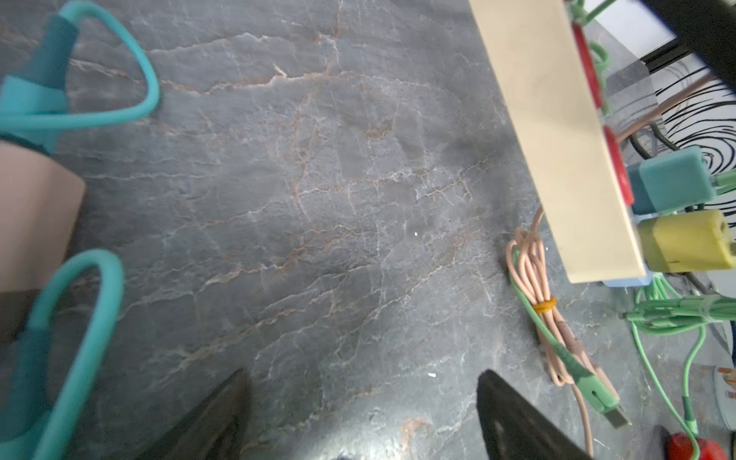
[request] How far into the scene is pixel (390,444), counting from the camera?
[reply] 0.120 m
[request] Give me the depth of pixel (414,302).
[reply] 0.141 m
[request] Say which is more distant from the camera: pixel (483,327) or pixel (71,78).
[reply] Pixel (483,327)
